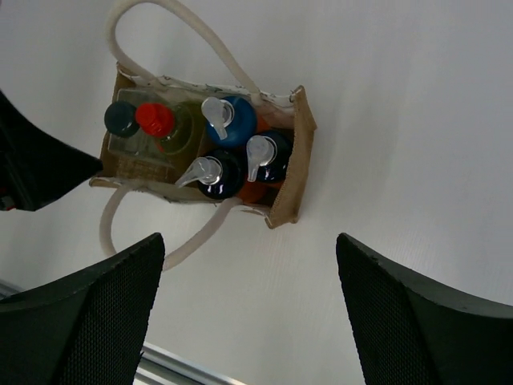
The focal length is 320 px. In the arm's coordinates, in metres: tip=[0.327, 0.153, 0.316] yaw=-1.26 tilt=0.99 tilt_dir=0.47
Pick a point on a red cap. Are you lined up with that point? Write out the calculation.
Red cap: at (154, 116)
Going straight down, the gripper lands at: (301, 229)
Gap right in the image ~ -0.111 m
Gap up in the image ~ 0.100 m
Image right, in the arm's axes = (cos(yaw), sin(yaw)) = (cos(-1.26), sin(-1.26)) = (0.306, -0.952)
Image up, in the arm's axes = (-sin(yaw), cos(yaw)) = (0.952, 0.306)
Move = gap right * image right + gap up * image up = -0.111 * (0.306, -0.952) + 0.100 * (0.952, 0.306) = (0.061, 0.136) m
New position = tip + move = (0.327, 0.153) + (0.061, 0.136) = (0.388, 0.289) m
Length of the move = sqrt(0.061**2 + 0.136**2) = 0.149 m
Lined up (within 0.02 m)? 0.149 >= 0.02, so no
